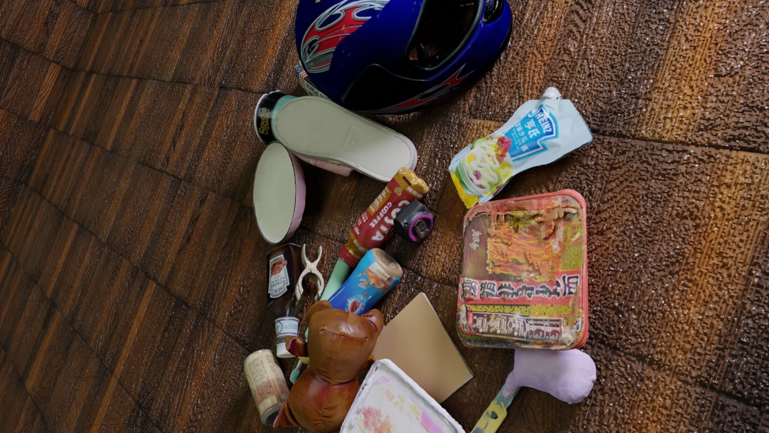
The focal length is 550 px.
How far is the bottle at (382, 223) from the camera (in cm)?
86.5
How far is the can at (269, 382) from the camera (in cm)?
92.3
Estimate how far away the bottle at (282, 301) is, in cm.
96.9
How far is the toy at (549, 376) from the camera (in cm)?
63.9
